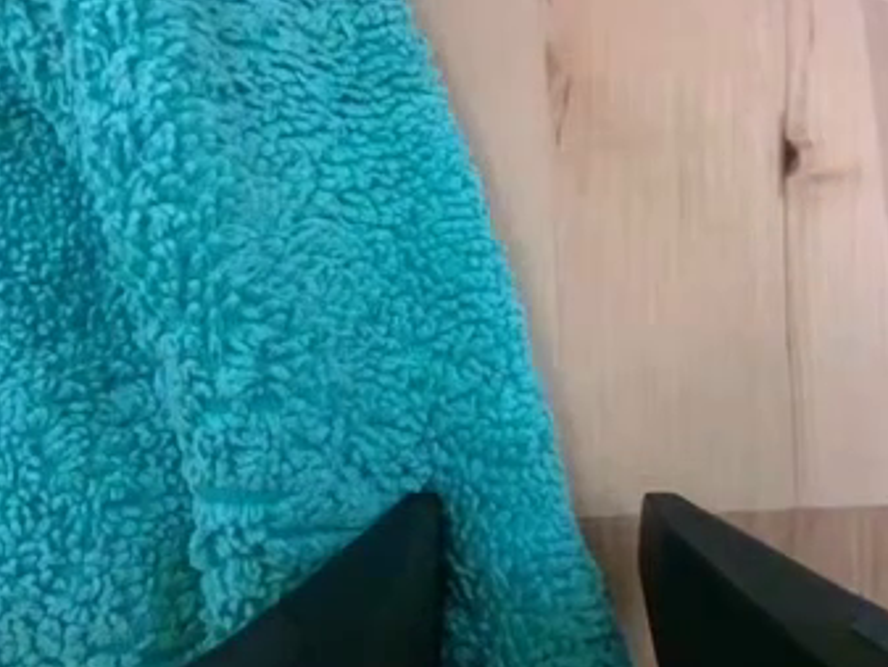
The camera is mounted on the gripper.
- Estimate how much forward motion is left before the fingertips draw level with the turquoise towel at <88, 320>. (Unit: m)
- 0.013 metres
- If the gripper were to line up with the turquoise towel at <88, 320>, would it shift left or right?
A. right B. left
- B. left
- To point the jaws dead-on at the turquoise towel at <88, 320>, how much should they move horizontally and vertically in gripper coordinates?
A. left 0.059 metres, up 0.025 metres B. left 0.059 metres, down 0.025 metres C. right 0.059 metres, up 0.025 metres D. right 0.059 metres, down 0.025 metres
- A. left 0.059 metres, up 0.025 metres
